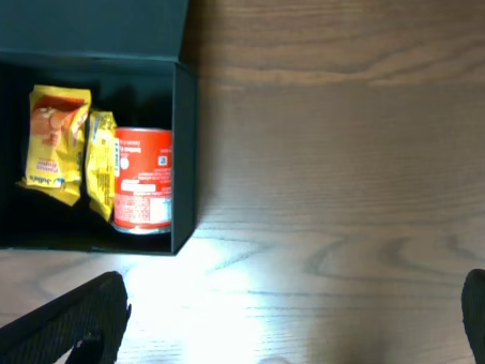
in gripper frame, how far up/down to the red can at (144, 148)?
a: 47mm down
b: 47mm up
a

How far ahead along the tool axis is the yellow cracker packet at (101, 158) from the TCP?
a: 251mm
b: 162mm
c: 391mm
a

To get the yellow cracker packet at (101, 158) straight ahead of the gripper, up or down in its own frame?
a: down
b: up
a

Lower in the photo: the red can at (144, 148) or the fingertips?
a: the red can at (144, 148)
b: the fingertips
b

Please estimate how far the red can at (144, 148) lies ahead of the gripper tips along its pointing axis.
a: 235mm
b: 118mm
a

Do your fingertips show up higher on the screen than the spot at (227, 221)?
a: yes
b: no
b

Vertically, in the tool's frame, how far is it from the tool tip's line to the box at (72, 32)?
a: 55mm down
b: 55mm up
b

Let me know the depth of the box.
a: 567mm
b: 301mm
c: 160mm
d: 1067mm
b

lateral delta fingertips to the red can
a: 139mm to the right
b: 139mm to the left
b

